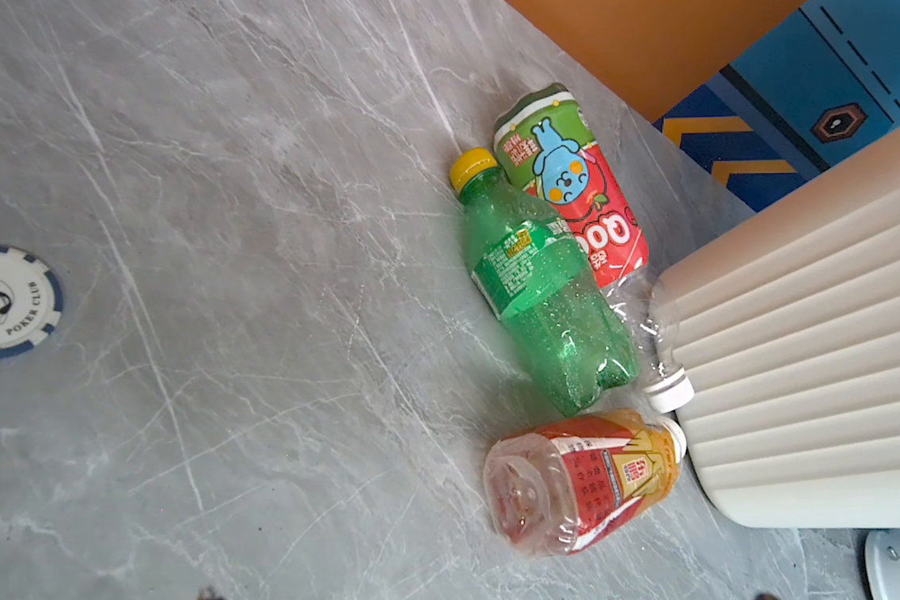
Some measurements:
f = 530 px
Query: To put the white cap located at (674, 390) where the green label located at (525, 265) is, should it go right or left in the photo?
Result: left
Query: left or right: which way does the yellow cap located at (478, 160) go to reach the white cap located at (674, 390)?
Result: right
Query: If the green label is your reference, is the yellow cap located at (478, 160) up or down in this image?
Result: up
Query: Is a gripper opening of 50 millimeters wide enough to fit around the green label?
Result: yes
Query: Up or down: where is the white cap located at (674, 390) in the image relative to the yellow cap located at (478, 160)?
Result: down
